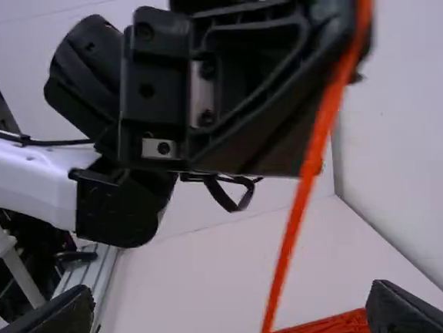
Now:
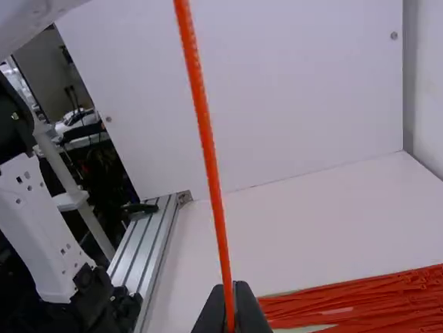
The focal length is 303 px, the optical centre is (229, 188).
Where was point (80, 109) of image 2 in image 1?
hidden
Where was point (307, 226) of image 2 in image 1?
[250, 271]
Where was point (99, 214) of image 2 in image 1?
[27, 259]
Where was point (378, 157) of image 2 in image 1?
[313, 201]
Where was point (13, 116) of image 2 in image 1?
moved
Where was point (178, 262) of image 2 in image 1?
[118, 315]
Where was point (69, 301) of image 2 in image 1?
moved
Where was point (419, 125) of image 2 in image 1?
[347, 172]
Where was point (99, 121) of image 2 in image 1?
hidden
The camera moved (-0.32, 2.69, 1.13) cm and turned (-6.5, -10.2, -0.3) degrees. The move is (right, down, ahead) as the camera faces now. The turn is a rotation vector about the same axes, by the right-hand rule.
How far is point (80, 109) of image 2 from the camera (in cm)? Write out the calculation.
Same point in image 1: hidden, so can't triangulate
Depth by eye ≈ 174.9 cm
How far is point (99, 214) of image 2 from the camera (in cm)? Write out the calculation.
Same point in image 1: (27, 259)
Lens distortion: small
Corrected for the turn = (27, 259) rotated by (6.5, 10.2, 0.3) degrees = (100, 218)
Parallax in y = 218 − 214 = 4 px, too small to triangulate
Depth by eye ≈ 205.5 cm
